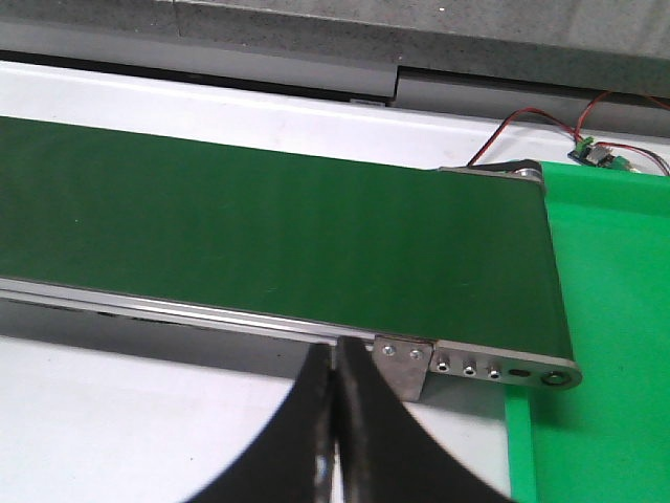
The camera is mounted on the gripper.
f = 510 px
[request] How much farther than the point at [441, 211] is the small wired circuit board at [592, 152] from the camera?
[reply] 0.142 m
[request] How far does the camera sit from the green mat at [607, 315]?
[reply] 0.383 m
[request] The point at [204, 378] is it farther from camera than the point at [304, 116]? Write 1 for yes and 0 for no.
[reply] 0
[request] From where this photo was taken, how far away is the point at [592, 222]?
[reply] 0.449 m
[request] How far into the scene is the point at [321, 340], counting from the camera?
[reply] 0.299 m
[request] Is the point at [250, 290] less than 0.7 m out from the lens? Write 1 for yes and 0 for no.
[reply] 1
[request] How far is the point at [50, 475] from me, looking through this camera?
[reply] 0.298 m
